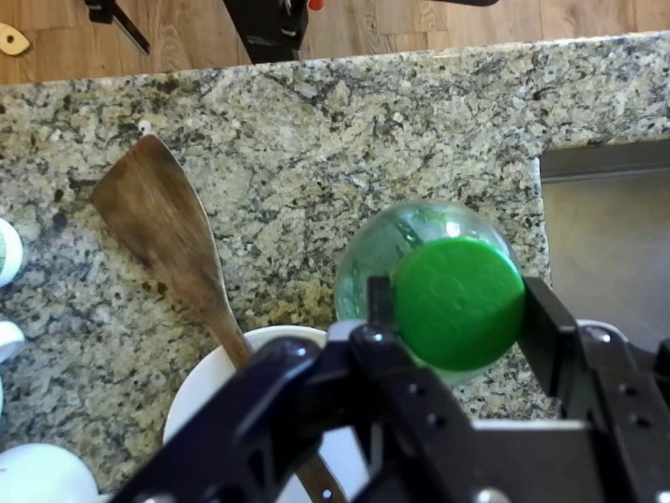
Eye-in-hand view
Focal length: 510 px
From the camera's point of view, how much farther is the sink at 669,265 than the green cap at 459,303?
That's about 0.411 m.

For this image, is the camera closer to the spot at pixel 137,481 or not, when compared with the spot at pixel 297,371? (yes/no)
yes

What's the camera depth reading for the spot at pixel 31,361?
Roughly 0.418 m.

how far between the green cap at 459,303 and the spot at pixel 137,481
I'd say 0.107 m.

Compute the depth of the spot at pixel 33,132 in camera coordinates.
0.426 m, roughly.

